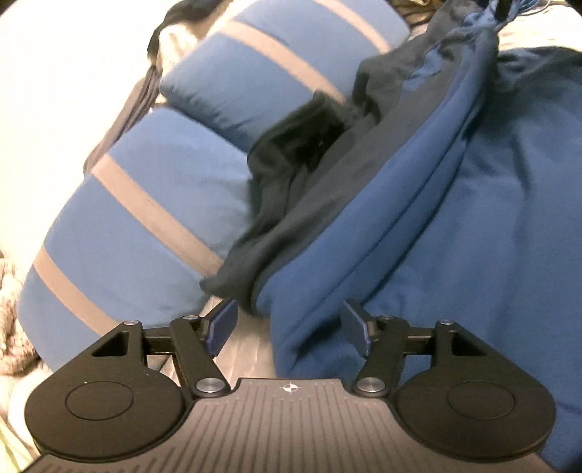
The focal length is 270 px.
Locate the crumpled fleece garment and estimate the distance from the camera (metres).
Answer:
(473, 226), 0.179 metres

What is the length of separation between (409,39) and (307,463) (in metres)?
0.759

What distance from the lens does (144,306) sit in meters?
0.377

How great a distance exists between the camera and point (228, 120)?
42.1cm

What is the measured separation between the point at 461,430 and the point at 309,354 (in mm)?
169

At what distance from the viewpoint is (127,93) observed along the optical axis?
1.858 ft

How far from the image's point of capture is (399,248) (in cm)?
20.2

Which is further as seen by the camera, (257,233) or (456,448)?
(257,233)

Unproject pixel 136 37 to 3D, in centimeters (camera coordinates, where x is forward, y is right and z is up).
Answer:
(51.3, -44.9, 60.3)

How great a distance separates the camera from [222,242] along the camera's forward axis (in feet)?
1.384

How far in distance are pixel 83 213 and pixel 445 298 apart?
495 millimetres

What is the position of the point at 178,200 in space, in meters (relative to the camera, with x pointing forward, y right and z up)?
(0.393, -0.176, 0.069)

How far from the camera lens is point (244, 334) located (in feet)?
1.083

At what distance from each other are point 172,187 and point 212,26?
0.426 metres

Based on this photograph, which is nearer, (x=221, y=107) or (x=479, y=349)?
(x=479, y=349)

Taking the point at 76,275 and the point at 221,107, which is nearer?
the point at 76,275

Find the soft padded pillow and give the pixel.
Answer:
(153, 204)

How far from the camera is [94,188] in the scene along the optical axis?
1.175ft

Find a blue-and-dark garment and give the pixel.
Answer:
(418,226)

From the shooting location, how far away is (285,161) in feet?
1.179
